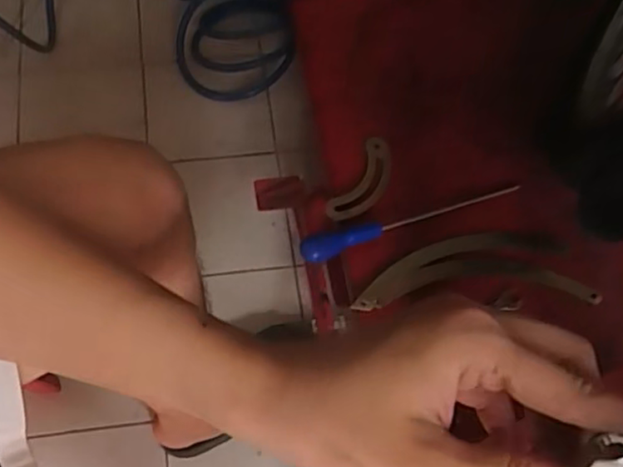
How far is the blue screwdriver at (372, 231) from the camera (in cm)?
68.8
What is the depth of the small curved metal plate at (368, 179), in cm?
73.2
